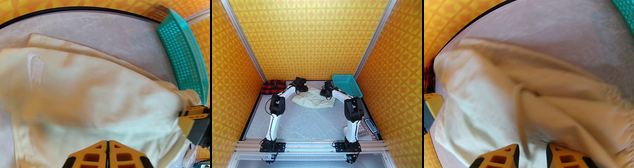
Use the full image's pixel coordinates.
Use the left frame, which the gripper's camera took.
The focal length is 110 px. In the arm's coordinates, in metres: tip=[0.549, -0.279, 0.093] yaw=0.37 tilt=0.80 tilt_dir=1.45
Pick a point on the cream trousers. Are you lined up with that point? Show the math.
Cream trousers: at (92, 91)
Going straight down, the gripper lands at: (81, 128)
Offset right in the image: about 0.013 m
Offset up in the image: about 0.051 m
Image right, in the arm's axes = (cos(yaw), sin(yaw)) = (cos(0.37), sin(0.37)) = (0.932, 0.362)
Image up, in the arm's axes = (-sin(yaw), cos(yaw)) = (-0.362, 0.932)
Move = offset right * image right + offset up * image up = 0.013 * (0.932, 0.362) + 0.051 * (-0.362, 0.932) = (-0.006, 0.052) m
Target = tip + move = (0.549, -0.279) + (-0.006, 0.052) = (0.543, -0.227) m
Length of the move = sqrt((-0.006)^2 + 0.052^2) = 0.052 m
Lined up (within 0.02 m)? 0.052 >= 0.02, so no
